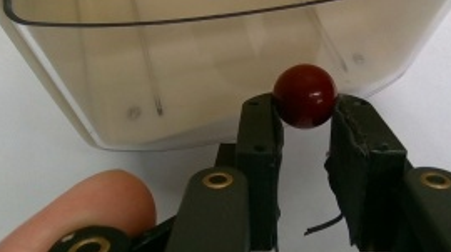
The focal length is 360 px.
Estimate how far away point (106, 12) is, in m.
0.185
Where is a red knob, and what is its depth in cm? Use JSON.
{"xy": [306, 95], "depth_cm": 9.7}
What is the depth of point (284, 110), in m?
0.101
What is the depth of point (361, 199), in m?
0.079
